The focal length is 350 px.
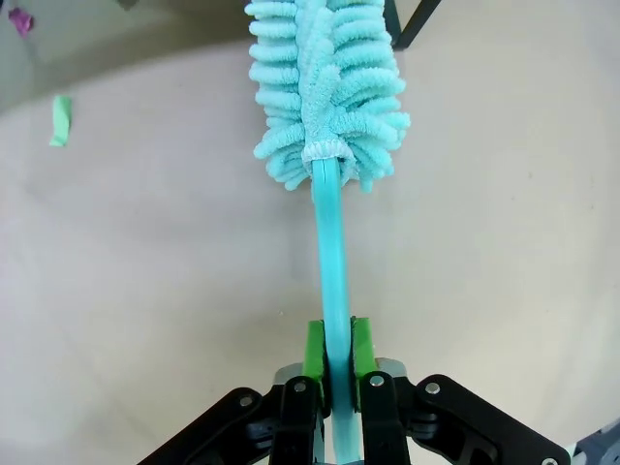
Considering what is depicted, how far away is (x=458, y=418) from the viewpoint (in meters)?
0.085

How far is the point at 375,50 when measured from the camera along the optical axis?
115mm

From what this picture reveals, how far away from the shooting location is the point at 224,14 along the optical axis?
22.0 centimetres

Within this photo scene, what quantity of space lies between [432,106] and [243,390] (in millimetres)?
222

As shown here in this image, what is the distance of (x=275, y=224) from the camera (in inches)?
9.25

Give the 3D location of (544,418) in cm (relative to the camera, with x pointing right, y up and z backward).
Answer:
(23.1, -18.0, -26.5)

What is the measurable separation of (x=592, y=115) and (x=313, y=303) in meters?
0.307

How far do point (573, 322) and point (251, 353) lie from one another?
286 millimetres

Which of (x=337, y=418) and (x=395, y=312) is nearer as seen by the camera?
(x=337, y=418)

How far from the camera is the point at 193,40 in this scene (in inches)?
8.69

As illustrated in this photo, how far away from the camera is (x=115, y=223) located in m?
0.229

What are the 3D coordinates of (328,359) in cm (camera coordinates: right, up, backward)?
(0.5, -4.4, -12.4)

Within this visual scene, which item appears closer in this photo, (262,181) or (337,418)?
(337,418)

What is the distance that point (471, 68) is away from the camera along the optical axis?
9.14 inches

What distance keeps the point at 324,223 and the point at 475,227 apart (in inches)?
6.53

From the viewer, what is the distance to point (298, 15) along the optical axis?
114 mm

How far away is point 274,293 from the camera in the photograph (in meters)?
0.239

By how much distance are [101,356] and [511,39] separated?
42.9cm

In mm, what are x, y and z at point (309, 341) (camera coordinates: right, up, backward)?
(-2, -38, -128)

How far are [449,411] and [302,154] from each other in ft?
0.317
